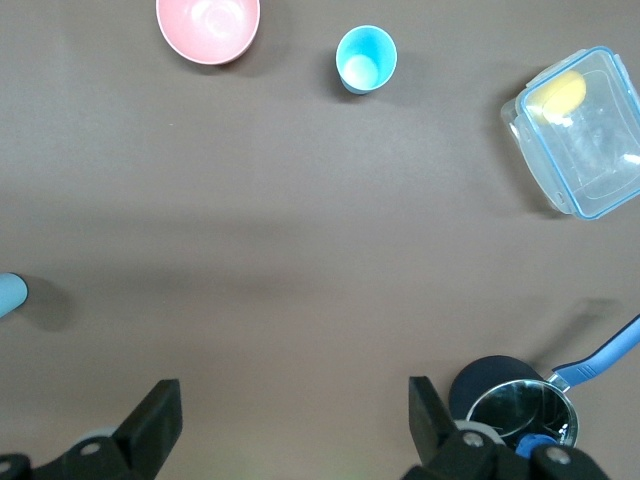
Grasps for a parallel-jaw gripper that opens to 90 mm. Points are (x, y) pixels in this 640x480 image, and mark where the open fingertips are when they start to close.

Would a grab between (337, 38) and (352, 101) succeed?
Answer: Yes

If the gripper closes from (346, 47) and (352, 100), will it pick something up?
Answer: No

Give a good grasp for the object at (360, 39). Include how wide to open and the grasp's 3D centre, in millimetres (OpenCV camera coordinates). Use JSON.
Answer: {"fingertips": [[334, 50], [394, 75]], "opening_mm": 90, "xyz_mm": [58, -248, 536]}

